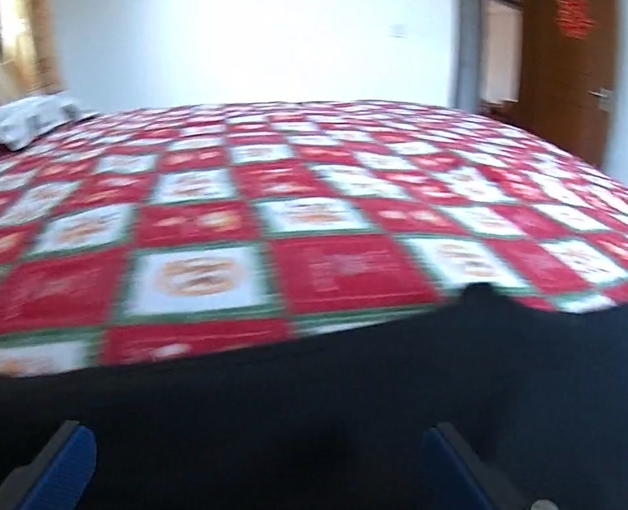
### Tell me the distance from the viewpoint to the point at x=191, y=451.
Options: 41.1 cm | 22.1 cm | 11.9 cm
11.9 cm

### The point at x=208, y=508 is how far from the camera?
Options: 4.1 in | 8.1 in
4.1 in

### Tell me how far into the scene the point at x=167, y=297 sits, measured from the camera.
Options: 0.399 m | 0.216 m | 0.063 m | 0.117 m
0.216 m

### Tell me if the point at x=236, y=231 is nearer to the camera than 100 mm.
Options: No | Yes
No

